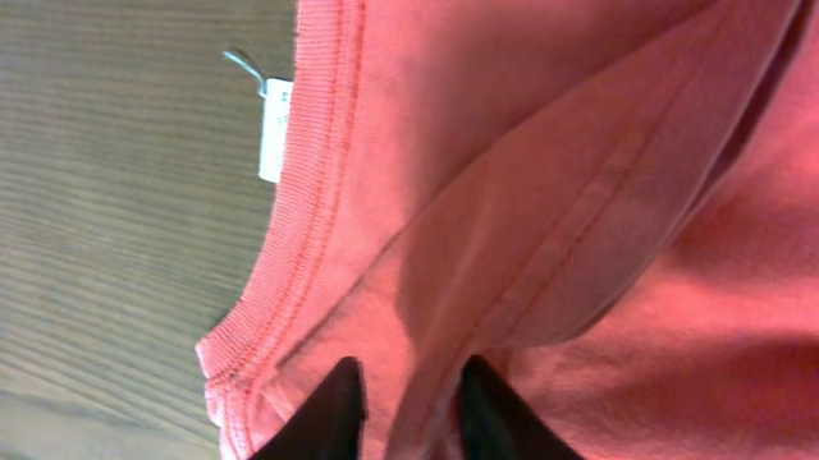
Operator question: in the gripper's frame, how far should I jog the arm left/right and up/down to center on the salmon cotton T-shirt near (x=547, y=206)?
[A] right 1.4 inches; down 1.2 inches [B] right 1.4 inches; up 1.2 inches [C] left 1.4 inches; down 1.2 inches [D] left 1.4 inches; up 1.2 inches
[B]
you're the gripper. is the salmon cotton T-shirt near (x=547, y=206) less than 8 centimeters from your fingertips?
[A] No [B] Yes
[B]
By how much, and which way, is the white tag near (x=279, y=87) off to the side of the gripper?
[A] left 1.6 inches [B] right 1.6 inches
[A]
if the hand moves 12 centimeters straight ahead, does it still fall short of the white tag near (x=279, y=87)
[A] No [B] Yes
[A]
